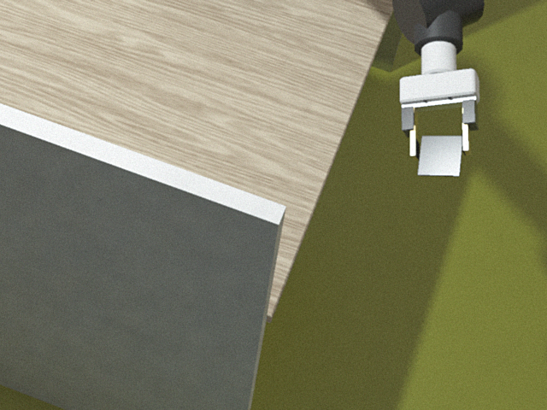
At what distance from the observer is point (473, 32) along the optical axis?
2460 millimetres

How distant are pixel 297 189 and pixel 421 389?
0.715m

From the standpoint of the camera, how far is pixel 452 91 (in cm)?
131.7

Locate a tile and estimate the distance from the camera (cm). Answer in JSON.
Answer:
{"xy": [440, 156], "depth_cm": 131.3}

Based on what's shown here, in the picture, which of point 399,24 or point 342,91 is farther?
point 342,91

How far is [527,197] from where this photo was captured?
88.79 inches

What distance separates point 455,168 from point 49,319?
0.630 metres

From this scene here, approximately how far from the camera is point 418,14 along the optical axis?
1351 mm

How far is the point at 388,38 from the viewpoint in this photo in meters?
2.278

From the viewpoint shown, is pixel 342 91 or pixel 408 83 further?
pixel 342 91

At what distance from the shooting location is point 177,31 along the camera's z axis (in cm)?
163.4

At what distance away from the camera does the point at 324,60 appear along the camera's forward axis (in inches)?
64.11

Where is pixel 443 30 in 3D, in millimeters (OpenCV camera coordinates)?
(234, -241, 1338)

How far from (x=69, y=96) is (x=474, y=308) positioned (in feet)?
3.380

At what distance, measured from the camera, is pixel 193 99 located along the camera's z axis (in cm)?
157.6

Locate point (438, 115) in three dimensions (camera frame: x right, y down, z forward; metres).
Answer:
(0.397, -0.215, 2.340)

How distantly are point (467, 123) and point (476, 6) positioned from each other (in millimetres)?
184
